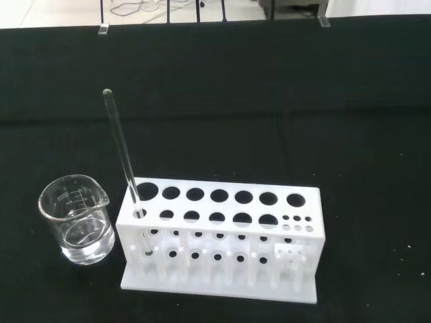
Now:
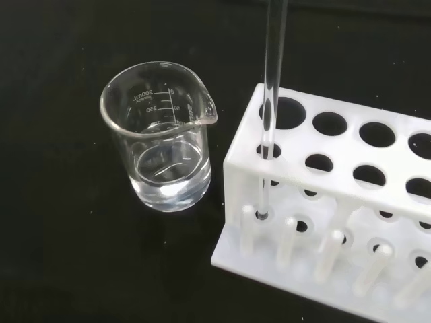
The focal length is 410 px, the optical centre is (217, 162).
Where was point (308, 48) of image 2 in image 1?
[167, 143]
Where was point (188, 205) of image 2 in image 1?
[102, 257]
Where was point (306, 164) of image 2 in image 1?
[160, 216]
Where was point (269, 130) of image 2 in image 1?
[136, 202]
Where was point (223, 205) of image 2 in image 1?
[123, 252]
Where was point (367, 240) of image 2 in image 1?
[210, 253]
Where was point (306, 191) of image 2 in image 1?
[174, 232]
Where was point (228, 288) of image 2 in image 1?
[133, 299]
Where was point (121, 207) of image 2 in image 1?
[58, 268]
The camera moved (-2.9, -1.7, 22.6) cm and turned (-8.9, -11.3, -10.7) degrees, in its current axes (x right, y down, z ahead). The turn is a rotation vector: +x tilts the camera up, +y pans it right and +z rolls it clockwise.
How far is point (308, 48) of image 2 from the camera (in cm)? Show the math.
Match in image 1: (167, 143)
Lens distortion: small
Without the rotation = (167, 143) rotated by (8.9, 11.3, 10.7) degrees = (258, 77)
Parallax in x = 258 - 308 = -50 px
Pixels from centre = 258 - 217 = 41 px
Depth = (focal length · move right - pixels from centre · move ahead) / parallax = (410 · (-2.9) - 41 · 22.6) / (-50) = (-1189 - 926.6) / (-50) = -2115.6 / (-50) = 42.3 cm
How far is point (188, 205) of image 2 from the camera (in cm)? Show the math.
Match in image 1: (102, 257)
Lens distortion: small
Without the rotation = (102, 257) rotated by (8.9, 11.3, 10.7) degrees = (178, 175)
Parallax in y = 175 - 205 = -30 px
Pixels from centre = 175 - 162 = 13 px
Depth = (focal length · move down - pixels from centre · move ahead) / parallax = (410 · (-1.7) - 13 · 22.6) / (-30) = (-697 - 293.8) / (-30) = -990.8 / (-30) = 33.0 cm
